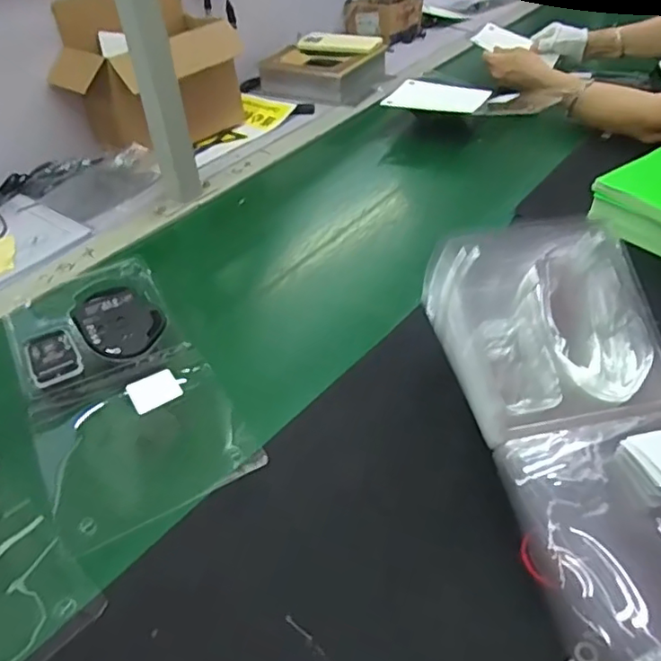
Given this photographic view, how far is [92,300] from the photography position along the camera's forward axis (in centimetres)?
60.4

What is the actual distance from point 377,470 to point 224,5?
905 mm

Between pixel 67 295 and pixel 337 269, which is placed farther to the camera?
pixel 337 269

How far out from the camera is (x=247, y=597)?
0.415 metres

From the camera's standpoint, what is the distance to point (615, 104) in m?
0.864

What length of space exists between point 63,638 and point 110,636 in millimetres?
33

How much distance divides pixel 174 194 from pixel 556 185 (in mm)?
531

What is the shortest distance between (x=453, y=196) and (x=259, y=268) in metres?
0.315

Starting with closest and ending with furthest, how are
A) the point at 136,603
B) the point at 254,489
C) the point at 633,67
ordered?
the point at 136,603 → the point at 254,489 → the point at 633,67

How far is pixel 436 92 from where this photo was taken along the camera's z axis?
0.987 m

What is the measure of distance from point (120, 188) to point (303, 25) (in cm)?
61.4

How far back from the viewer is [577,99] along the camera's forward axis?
0.904 m

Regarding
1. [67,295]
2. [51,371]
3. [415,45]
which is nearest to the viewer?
[51,371]

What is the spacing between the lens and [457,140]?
3.030ft

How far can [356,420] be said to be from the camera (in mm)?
490

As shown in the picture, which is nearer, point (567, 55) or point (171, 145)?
point (171, 145)

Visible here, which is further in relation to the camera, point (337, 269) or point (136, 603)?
point (337, 269)

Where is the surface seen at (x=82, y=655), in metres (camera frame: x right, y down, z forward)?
(-0.161, 0.210, 0.374)

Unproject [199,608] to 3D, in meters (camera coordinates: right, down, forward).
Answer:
(-0.091, 0.194, 0.402)

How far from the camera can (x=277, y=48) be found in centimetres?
113.7

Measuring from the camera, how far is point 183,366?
535 mm

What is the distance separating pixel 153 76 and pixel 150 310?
1.044 feet

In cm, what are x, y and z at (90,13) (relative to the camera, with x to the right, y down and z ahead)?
(-35.2, -46.4, 84.5)
